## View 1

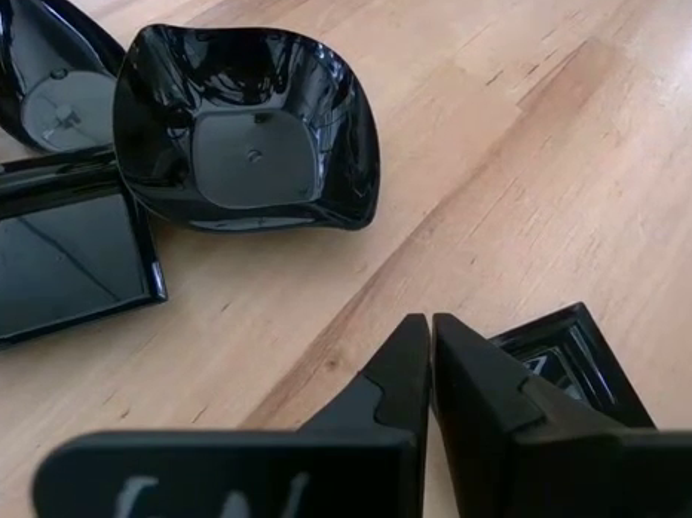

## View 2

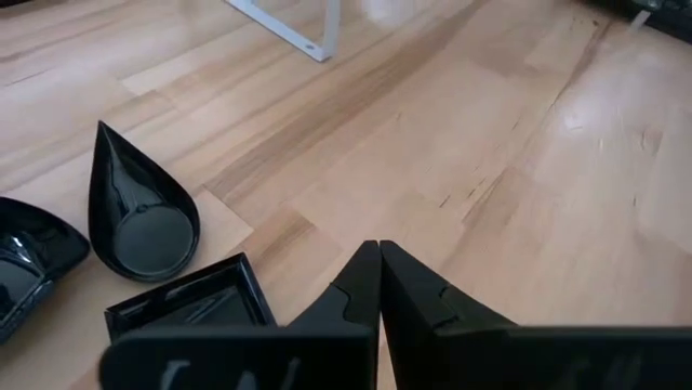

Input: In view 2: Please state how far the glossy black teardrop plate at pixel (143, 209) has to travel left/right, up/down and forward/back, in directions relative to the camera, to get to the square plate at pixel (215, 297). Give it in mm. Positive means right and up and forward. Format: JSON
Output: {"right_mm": 45, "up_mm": -43, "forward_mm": -16}
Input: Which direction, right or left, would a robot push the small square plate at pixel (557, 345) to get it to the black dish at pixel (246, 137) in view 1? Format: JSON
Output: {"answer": "left"}
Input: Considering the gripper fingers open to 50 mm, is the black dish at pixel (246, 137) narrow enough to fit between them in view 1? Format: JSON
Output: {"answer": false}
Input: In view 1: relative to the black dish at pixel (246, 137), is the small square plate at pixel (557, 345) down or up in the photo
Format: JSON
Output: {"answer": "down"}
